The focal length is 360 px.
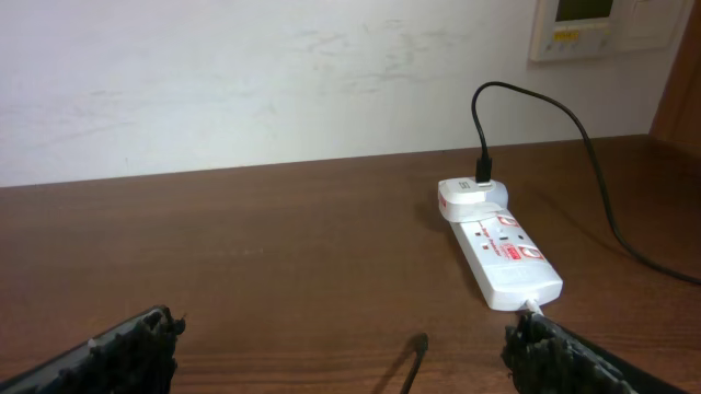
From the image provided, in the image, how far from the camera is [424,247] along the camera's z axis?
39.3cm

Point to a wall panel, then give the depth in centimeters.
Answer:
(598,25), 52.6 centimeters

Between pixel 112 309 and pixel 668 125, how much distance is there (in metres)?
0.837

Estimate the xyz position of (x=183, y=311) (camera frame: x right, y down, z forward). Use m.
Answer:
(-0.156, 0.109, 0.335)

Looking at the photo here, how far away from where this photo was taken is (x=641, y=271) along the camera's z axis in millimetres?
335

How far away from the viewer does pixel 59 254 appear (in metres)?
0.434

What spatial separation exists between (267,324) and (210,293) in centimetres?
7.8

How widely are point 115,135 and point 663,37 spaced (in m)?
0.887

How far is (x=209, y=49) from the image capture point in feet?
1.751

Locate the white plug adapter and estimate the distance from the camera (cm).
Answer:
(473, 196), 37.6 cm

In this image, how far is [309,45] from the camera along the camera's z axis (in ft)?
1.767

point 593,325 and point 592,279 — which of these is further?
point 592,279

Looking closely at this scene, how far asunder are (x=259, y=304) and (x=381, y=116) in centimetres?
37.7

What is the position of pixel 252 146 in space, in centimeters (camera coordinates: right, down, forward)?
(-16.3, -8.6, 60.8)

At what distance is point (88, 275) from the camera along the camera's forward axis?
0.395 metres

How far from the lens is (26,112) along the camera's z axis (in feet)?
1.846

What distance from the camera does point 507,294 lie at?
29.9cm

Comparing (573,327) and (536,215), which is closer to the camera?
(573,327)

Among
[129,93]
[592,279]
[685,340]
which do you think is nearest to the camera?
[685,340]
